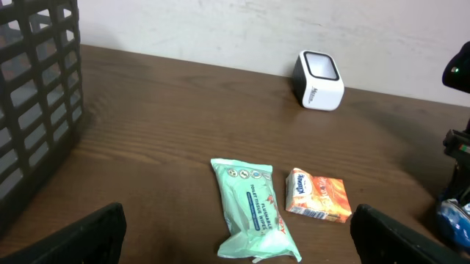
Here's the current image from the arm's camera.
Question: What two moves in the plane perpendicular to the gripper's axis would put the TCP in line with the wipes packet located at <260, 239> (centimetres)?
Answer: 2.4 centimetres right, 12.2 centimetres down

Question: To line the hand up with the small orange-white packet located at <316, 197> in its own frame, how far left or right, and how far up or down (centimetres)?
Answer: 9.4 centimetres right, 11.9 centimetres down

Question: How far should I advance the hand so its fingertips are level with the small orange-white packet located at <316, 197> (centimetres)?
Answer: About 14.7 centimetres

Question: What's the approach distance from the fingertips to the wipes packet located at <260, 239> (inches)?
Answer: About 3.6 inches

